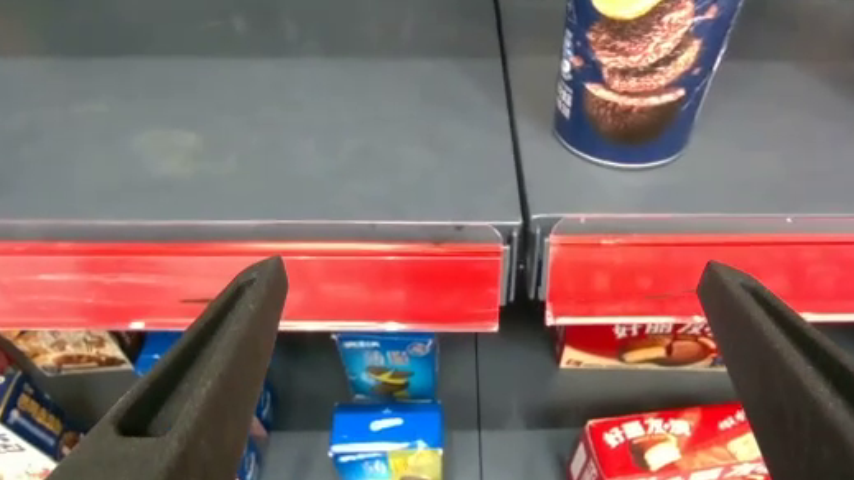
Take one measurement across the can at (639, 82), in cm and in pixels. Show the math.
Physical size: about 6.2 cm
Endpoints: (558, 82), (710, 82)
Size in pixels = 710 - 558 = 152 px
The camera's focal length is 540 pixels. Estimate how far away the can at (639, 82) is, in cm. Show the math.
Distance = focal length * physical size / size in pixels = 540 * 6.2 / 152 = 22.0 cm
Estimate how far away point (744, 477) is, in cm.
50.2
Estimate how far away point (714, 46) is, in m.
0.213
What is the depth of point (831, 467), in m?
0.080
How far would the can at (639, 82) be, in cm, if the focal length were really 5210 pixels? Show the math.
Distance = focal length * physical size / size in pixels = 5210 * 6.2 / 152 = 212.5 cm
